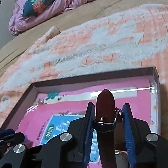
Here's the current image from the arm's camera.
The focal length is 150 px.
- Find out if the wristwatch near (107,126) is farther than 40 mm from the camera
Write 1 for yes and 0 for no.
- 1
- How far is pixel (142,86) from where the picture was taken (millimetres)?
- 264 mm
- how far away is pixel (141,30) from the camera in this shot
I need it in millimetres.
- 445 mm
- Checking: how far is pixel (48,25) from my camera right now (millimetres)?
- 1218 mm
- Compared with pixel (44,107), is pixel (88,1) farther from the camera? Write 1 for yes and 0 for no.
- 1
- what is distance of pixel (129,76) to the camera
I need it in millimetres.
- 272 mm
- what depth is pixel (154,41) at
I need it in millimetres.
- 367 mm
